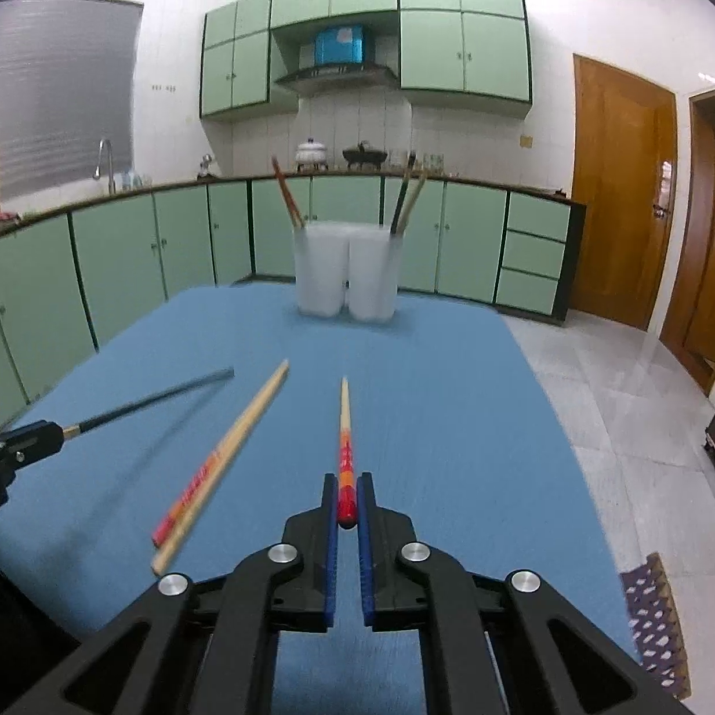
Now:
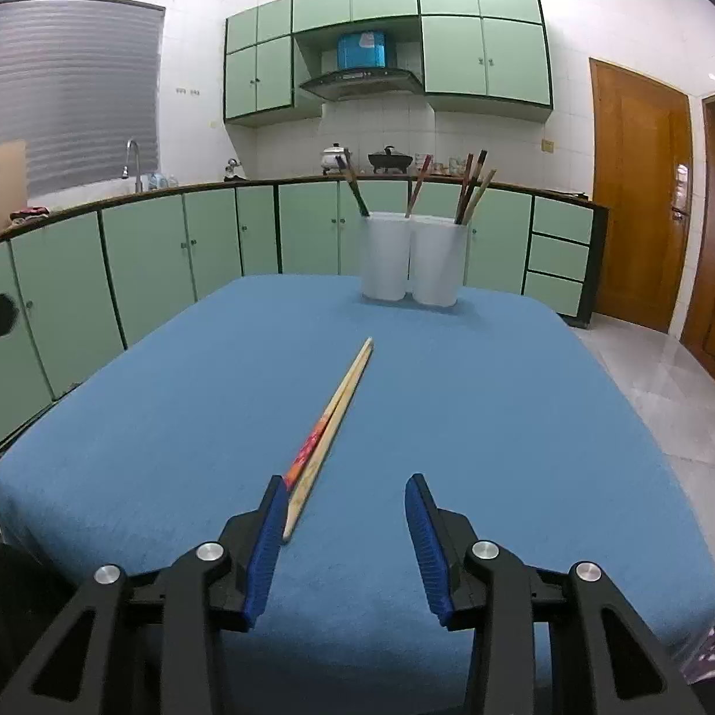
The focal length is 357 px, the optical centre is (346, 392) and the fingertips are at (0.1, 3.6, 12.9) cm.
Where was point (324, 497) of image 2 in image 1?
[205, 534]
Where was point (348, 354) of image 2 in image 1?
[263, 379]
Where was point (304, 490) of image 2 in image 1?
[183, 531]
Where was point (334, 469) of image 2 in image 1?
[220, 505]
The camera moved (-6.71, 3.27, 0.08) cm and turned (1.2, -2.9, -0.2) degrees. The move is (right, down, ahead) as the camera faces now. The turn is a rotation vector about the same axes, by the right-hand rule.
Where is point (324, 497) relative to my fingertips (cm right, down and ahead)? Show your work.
In image 1: (205, 534)
Lens distortion: too large to triangulate
Estimated depth ~ 20.0 cm
Right of the camera ~ -1.3 cm
Down from the camera ~ 6.1 cm
From the fingertips = (right, down, depth) - fingertips = (-1.3, 6.1, 20.0) - (0.1, 3.6, 12.9) = (-1.4, 2.5, 7.1) cm
If I closed now, would that point be between the fingertips? no
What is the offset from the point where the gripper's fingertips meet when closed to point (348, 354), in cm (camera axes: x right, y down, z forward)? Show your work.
In image 1: (263, 379)
Lens distortion: small
Without the rotation = (263, 379) rotated by (-1.2, 2.9, 0.2) degrees = (282, 386)
Disparity in x = 282 - 348 = -66 px
Pixels from centre = 282 - 346 = -64 px
Depth = (focal length * move right - pixels from centre * move ahead) / disparity = (357 * (-6.71) - (-64) * 0.08) / (-66) = (-2395.47 - (-5.12)) / (-66) = -2390.35 / (-66) = 36.2 cm
Right of the camera = (x - centre x) * depth / focal length = (348 - 346) * 36.2 / 357 = 0.2 cm
Down from the camera = (y - centre y) * depth / focal length = (354 - 392) * 36.2 / 357 = -3.9 cm
From the fingertips = (right, down, depth) - fingertips = (0.2, -3.9, 36.2) - (0.1, 3.6, 12.9) = (0.1, -7.5, 23.3) cm
If I closed now, would that point be between the fingertips? no
